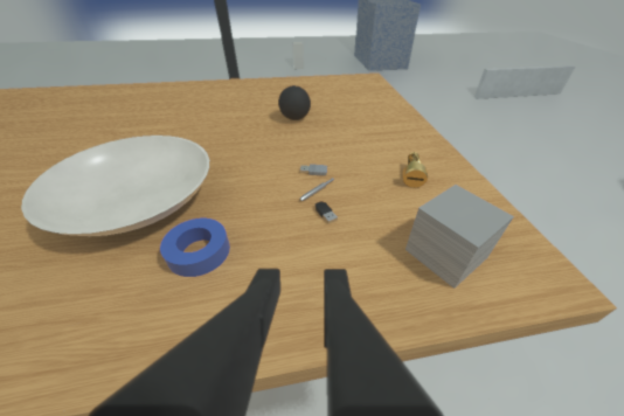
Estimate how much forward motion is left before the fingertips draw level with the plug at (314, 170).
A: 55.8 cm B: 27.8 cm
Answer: B
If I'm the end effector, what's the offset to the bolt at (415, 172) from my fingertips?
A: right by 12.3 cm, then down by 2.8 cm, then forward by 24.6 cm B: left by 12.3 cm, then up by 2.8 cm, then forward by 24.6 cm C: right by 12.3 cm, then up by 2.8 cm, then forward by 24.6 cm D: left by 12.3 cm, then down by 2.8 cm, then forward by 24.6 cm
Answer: C
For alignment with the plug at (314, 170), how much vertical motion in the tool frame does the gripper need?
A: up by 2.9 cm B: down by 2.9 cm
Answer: A
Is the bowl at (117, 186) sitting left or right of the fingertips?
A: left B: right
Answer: A
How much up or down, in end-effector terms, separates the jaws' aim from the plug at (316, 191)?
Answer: Up by 0.5 cm.
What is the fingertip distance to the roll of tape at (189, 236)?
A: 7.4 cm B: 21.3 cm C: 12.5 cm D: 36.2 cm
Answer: B
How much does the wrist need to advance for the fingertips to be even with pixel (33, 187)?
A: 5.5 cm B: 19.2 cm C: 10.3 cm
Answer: B
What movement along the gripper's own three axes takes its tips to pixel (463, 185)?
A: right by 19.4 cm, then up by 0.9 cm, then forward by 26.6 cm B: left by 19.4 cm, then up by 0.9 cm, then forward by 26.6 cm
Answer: A
